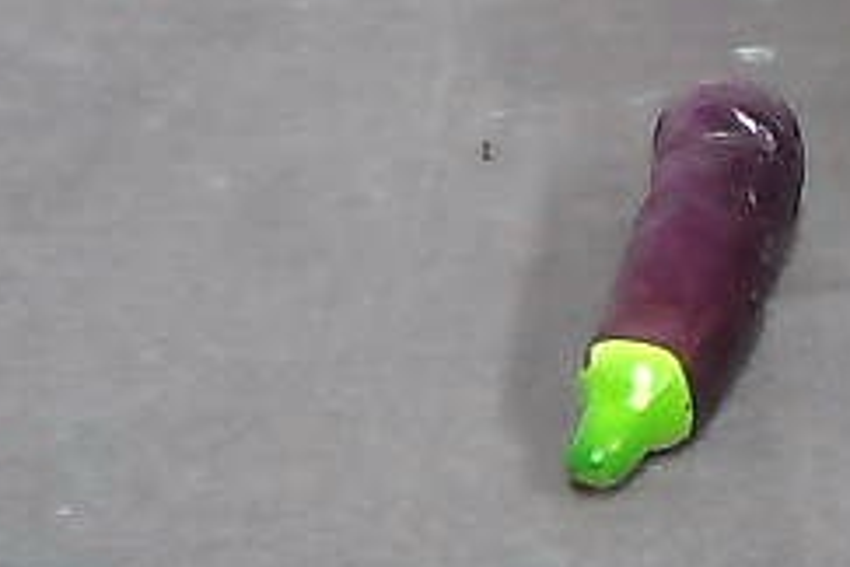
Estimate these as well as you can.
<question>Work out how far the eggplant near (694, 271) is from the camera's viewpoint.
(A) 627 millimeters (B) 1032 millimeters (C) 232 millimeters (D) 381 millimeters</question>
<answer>(D)</answer>
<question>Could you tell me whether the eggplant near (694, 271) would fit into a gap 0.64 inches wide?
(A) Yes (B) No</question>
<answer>(B)</answer>
